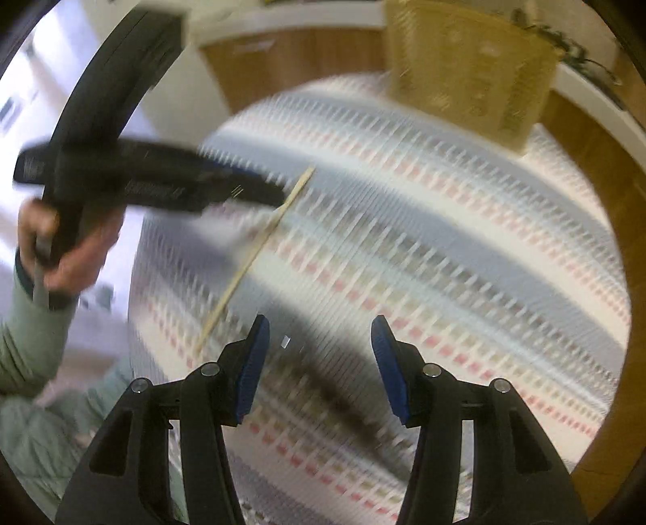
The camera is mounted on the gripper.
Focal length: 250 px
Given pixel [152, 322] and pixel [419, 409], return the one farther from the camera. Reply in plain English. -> The farther one is pixel [152, 322].
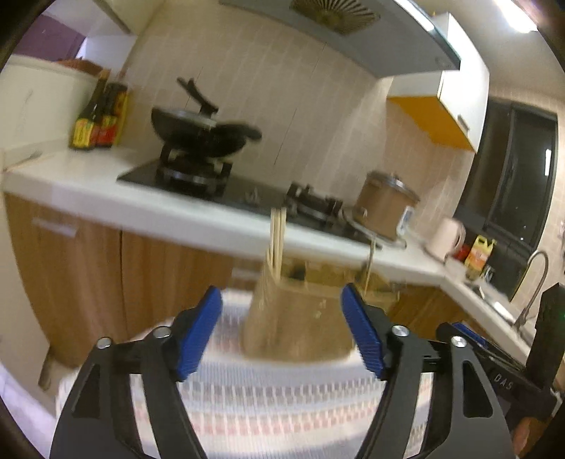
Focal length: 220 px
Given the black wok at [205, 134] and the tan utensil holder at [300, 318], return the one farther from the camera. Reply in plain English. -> The farther one is the black wok.
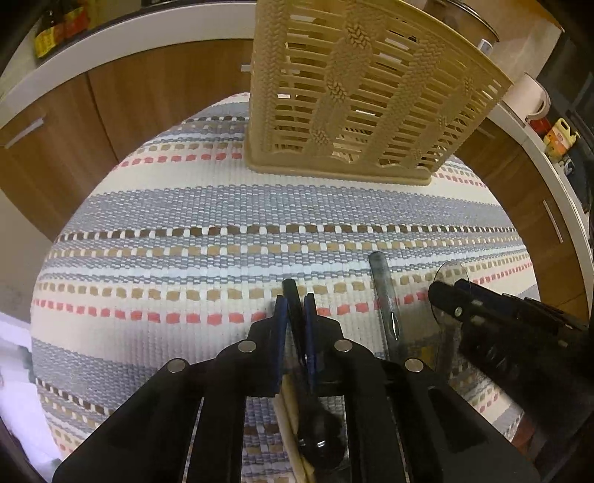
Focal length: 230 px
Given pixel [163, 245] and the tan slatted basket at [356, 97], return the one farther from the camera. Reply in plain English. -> The farther one is pixel [163, 245].
